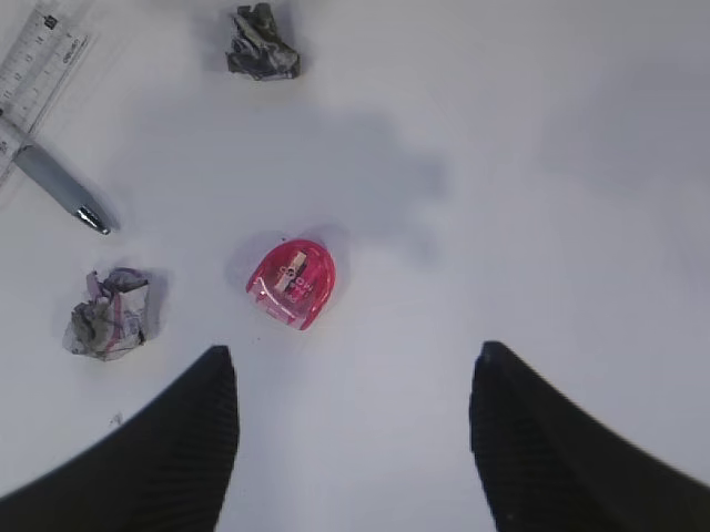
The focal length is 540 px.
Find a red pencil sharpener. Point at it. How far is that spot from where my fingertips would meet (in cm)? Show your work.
Where the fingertips would meet: pixel (351, 359), depth: about 12.1 cm
Red pencil sharpener: pixel (292, 283), depth: about 25.7 cm
Forward = object depth - fingertip depth = 25.7 - 12.1 = 13.6 cm
Right of the fingertips: about -2.9 cm
Down from the fingertips: about -0.7 cm
Distance = sqrt(forward^2 + right^2 + down^2) = sqrt(13.6^2 + (-2.9)^2 + (-0.7)^2) = 13.9 cm
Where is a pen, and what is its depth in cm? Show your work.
Pixel: (30, 157)
Edge pixels: (43, 188), (62, 167)
Size in pixels = sqrt((62 - 43)^2 + (188 - 167)^2) = 28 px
Real size: about 1.4 cm
Depth = focal length * real size / size in pixels = 540 * 1.4 / 28 = 27.0 cm
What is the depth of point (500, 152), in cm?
26.9
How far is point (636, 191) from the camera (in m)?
0.269
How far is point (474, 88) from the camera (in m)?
0.268
